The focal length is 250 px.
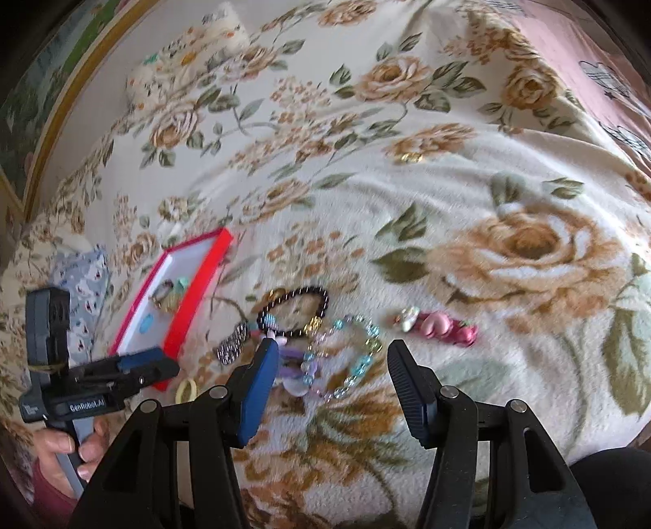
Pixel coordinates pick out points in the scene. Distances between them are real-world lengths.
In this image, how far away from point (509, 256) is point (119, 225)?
3.177 ft

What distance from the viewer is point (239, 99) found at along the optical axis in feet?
1.602

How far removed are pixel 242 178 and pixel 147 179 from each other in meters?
0.326

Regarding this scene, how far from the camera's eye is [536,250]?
0.151m

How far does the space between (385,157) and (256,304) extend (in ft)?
0.925

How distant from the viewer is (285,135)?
0.543 m

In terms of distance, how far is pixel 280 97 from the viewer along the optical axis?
493 mm

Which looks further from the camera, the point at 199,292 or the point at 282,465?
the point at 199,292

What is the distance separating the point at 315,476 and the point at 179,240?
63.4 centimetres

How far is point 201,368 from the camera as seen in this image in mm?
236

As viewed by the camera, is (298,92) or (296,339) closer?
(296,339)

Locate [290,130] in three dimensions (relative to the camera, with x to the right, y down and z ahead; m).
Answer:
(-0.100, -0.365, 0.535)

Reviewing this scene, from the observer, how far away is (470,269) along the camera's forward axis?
17.3 centimetres

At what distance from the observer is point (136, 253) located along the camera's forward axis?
2.059 ft

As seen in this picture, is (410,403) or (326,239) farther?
(326,239)

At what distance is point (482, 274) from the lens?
0.165 meters

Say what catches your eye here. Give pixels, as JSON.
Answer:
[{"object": "bead bracelet", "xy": [358, 358]}]

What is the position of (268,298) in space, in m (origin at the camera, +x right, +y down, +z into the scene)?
(-0.069, 0.021, 0.269)
